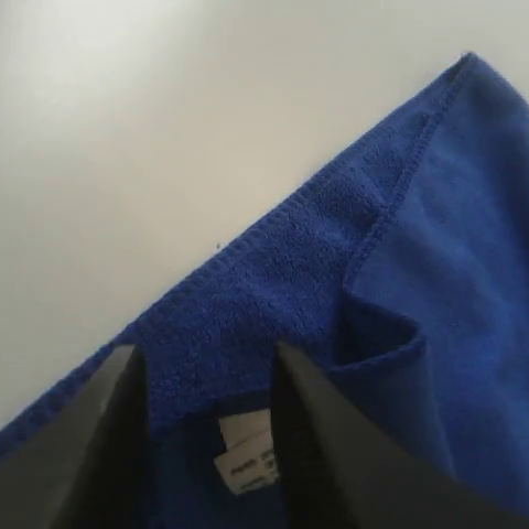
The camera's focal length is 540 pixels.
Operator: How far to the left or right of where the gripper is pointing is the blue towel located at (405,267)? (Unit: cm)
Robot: 7.6 centimeters right.
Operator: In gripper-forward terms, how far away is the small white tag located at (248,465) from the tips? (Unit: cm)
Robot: 0.9 centimeters.
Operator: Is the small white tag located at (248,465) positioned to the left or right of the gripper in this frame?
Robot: Right.
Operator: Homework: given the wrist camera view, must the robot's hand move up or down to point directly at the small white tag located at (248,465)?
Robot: Down.
